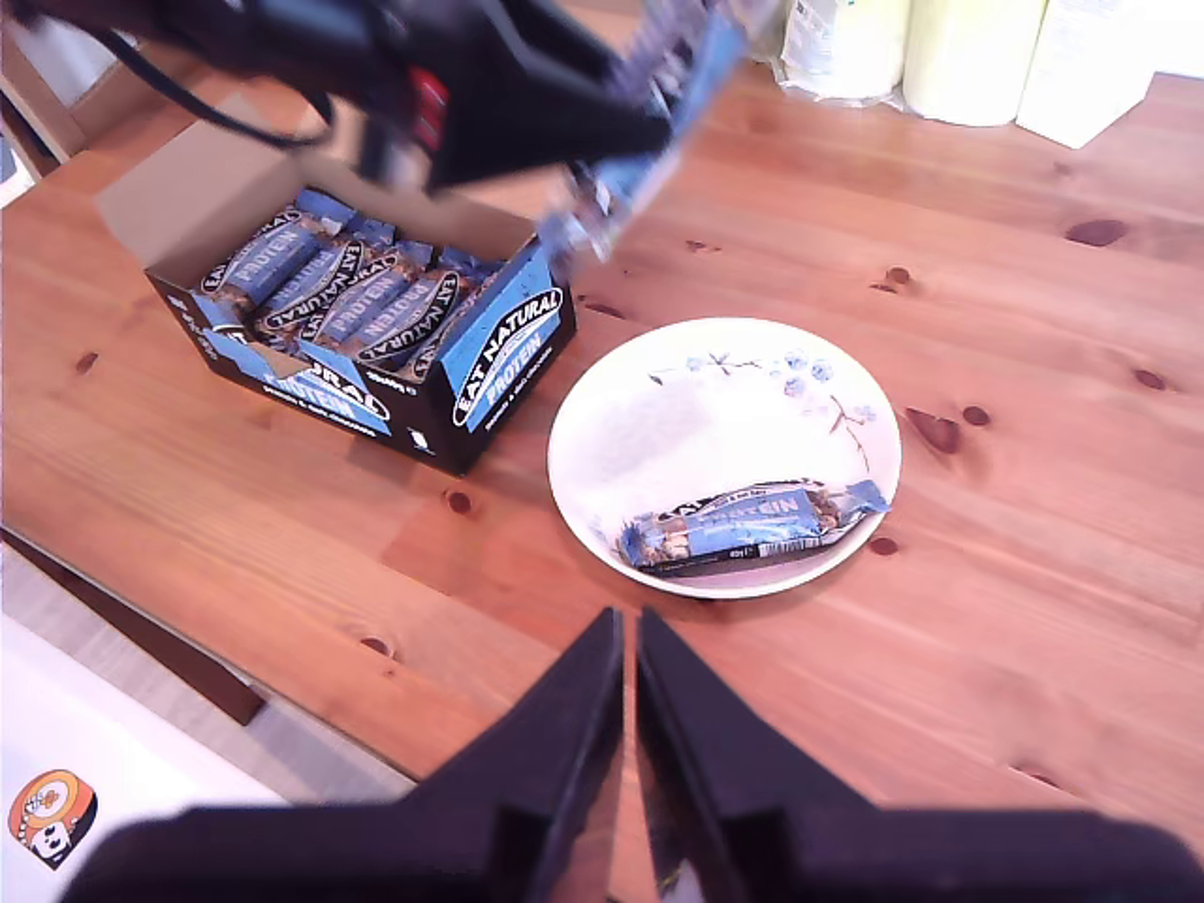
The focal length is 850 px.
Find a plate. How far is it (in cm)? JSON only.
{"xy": [704, 409], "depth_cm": 52.5}
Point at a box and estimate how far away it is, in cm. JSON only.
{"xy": [185, 207], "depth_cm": 56.4}
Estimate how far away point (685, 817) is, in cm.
8.7
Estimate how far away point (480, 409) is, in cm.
51.5
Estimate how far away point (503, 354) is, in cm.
51.5
